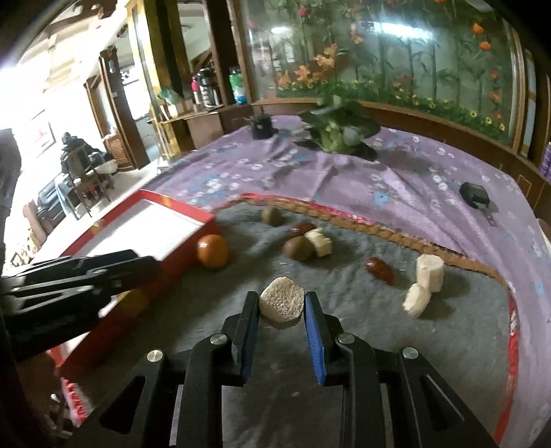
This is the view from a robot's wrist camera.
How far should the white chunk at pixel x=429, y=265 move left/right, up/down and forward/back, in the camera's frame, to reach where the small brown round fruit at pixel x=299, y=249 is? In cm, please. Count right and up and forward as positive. (-10.9, 1.3, 4.9)
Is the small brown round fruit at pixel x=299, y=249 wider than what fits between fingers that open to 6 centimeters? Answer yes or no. No
